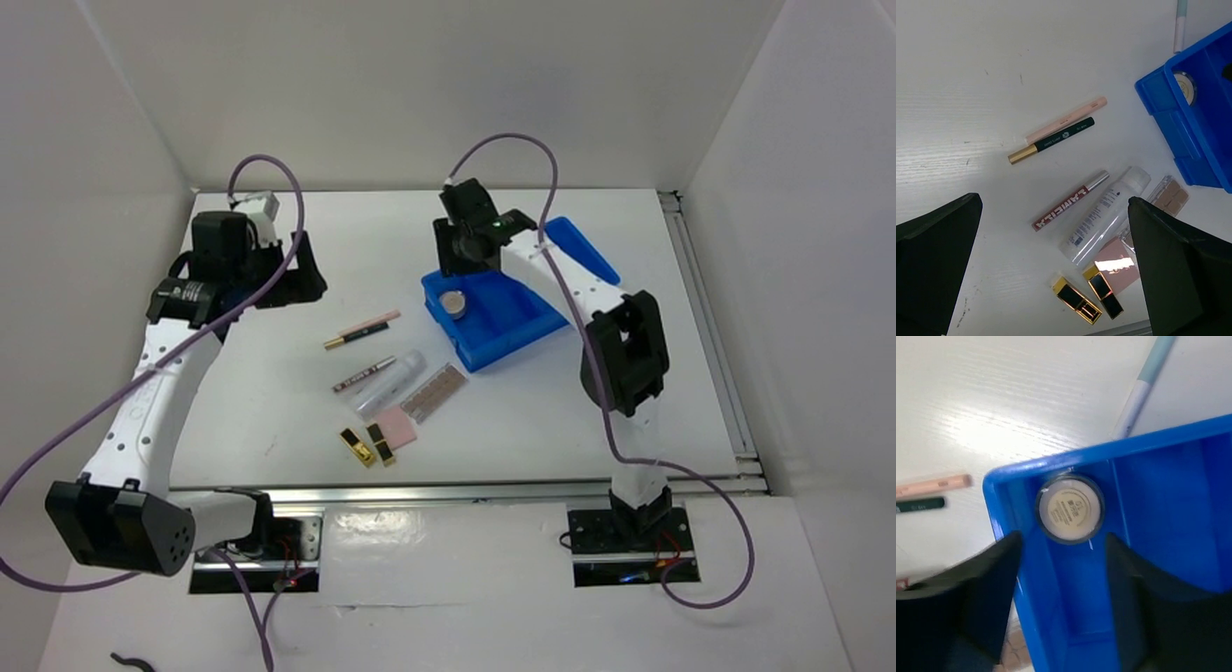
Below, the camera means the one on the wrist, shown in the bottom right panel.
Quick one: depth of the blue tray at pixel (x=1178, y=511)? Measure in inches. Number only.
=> 10.1
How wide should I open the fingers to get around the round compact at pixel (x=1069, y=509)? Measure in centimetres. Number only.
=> 5.7
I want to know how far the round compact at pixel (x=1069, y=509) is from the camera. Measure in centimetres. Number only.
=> 23.9
